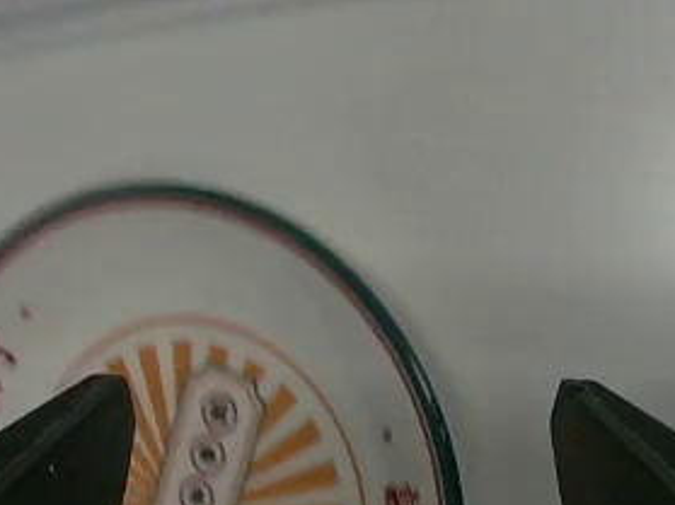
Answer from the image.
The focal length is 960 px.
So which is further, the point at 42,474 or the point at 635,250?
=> The point at 635,250 lies farther out.
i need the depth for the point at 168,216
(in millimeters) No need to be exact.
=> About 307 millimetres.
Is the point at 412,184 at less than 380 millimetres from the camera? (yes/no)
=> yes
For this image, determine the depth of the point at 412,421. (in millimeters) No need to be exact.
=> About 271 millimetres from the camera.
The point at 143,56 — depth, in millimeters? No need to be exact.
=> Close to 314 millimetres.
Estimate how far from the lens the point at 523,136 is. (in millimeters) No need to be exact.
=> Depth: 263 millimetres.
